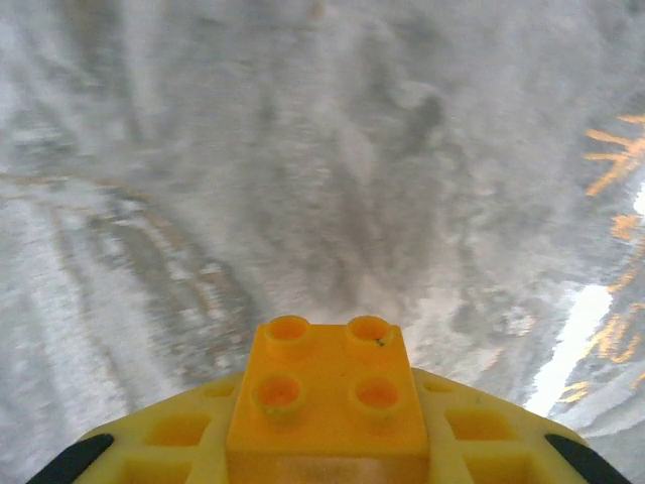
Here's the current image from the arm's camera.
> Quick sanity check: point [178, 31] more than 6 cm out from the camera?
yep
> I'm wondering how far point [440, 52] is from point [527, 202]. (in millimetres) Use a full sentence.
Going straight from point [527, 202] to point [440, 52] covers 42 mm.
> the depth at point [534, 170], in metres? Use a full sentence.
The distance from the camera to point [534, 170] is 0.094 m.
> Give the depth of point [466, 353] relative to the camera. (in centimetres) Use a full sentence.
In this image, the depth of point [466, 353] is roughly 11.7 cm.
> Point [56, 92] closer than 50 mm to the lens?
nope
